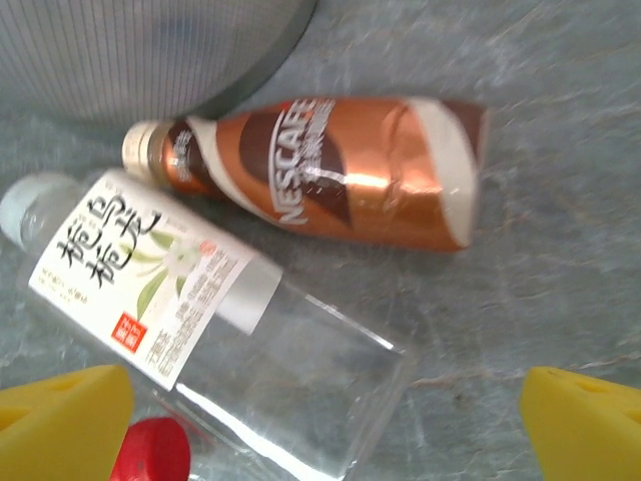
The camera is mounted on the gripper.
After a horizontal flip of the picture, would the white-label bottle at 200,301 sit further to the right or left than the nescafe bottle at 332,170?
right

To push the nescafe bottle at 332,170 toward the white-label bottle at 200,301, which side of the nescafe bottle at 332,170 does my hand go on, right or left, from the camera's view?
right

